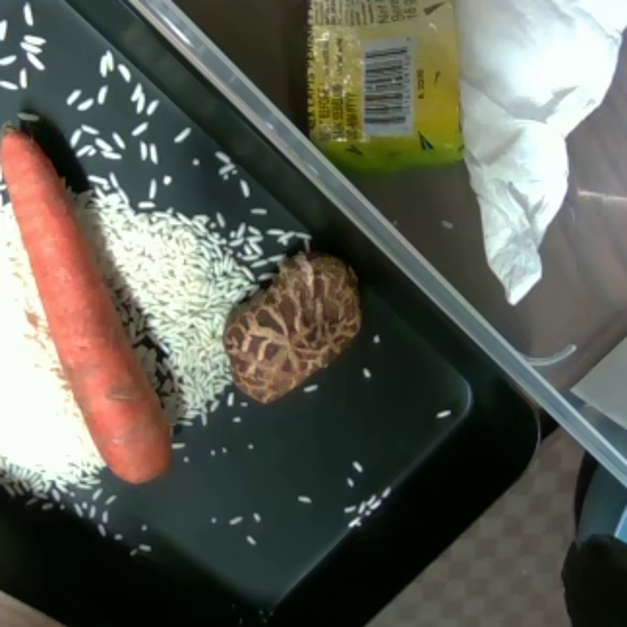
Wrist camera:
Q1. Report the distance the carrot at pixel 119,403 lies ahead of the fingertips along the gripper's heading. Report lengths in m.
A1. 0.126 metres

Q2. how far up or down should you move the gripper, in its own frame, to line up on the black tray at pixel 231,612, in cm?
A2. down 17.9 centimetres

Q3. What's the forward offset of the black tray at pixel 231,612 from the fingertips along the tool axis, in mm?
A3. 149 millimetres

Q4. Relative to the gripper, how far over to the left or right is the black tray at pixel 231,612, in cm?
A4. left 1.9 centimetres

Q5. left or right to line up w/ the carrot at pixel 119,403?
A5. left

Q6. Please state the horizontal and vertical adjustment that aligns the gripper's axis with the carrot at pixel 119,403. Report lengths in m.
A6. left 0.055 metres, down 0.047 metres

